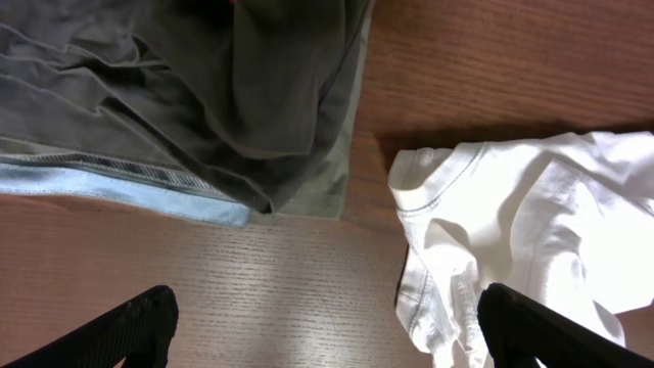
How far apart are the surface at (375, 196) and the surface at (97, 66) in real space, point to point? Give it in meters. 0.179 meters
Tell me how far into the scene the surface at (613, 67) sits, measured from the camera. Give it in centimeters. 24.5 centimeters
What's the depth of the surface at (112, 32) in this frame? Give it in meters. 0.149 meters
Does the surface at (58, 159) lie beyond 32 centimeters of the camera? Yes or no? no
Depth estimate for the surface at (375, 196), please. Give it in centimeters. 24.2 centimeters
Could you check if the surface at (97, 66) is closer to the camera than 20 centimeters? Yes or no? yes
